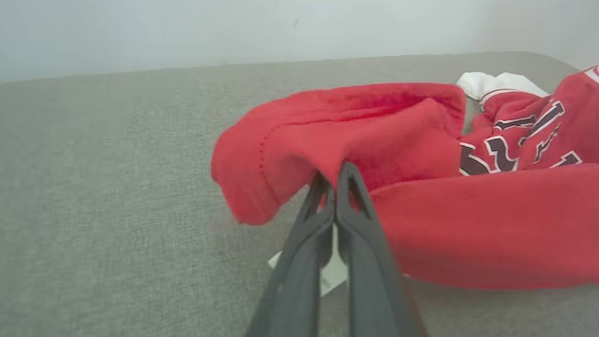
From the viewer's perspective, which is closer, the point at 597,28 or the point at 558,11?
the point at 558,11

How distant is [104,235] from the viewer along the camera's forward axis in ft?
0.609

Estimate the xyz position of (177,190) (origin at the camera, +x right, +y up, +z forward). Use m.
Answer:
(-0.079, -0.014, 0.212)

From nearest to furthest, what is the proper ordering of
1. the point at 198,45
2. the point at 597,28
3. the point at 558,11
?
1. the point at 198,45
2. the point at 558,11
3. the point at 597,28

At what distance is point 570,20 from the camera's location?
69.1cm

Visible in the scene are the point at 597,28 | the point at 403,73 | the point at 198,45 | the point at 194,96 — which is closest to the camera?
the point at 194,96

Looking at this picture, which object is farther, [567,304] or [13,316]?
[567,304]

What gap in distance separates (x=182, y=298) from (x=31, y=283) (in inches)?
3.01

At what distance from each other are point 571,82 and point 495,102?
66 mm

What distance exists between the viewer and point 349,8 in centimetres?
52.2

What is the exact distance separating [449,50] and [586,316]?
1.981ft

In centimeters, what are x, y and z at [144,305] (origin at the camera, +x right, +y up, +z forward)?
(-7.7, -6.9, 16.1)

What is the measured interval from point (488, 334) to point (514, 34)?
766 millimetres

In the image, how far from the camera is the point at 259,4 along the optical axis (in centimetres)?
47.8

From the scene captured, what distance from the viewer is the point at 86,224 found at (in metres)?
0.189

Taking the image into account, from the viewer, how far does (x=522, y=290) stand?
0.183 meters

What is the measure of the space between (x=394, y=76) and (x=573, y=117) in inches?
7.64

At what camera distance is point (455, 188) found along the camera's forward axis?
14.7 cm

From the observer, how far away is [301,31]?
1.719ft

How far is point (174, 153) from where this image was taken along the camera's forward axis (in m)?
0.237

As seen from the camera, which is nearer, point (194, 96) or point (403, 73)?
point (194, 96)

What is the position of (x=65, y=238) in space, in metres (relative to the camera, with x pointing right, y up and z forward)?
(-0.130, -0.039, 0.182)

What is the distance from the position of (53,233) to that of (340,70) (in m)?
0.321
